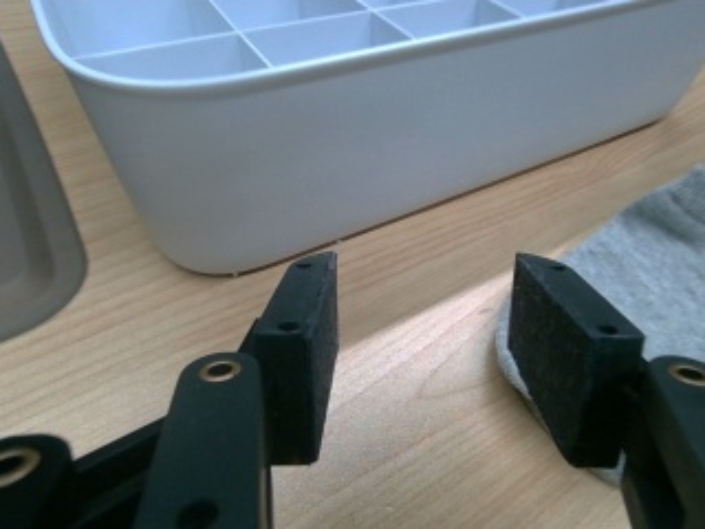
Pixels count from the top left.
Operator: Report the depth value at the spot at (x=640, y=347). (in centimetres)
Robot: The camera is 6.7 cm from the spot at (x=640, y=347).
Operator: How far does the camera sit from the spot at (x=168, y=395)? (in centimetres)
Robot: Close to 14.6 cm.
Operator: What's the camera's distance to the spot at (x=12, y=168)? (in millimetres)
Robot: About 212 mm.
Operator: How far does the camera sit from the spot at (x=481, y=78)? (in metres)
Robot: 0.163 m, roughly.
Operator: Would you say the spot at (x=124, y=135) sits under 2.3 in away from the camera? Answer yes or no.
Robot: no
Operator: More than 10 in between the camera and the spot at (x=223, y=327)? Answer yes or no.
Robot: no
